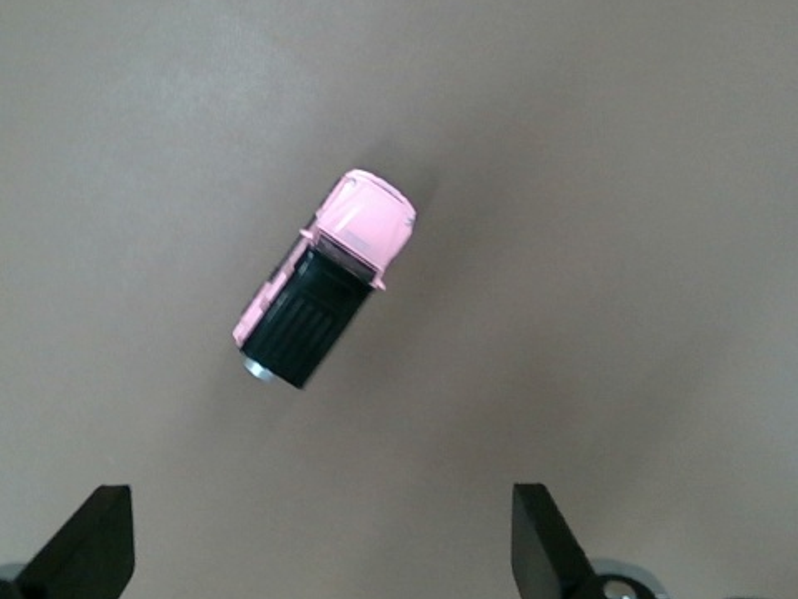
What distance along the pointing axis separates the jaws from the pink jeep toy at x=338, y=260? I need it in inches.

7.5 inches

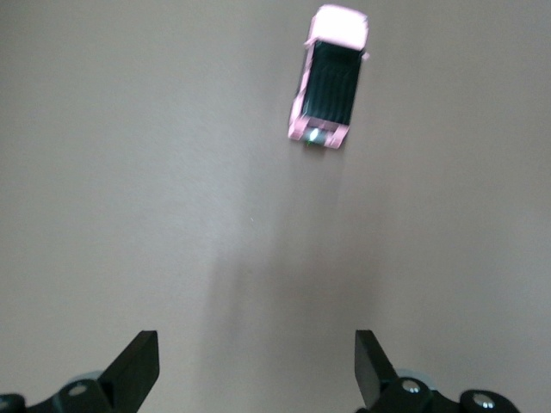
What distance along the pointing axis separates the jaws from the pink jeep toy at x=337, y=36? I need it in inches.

5.2 inches

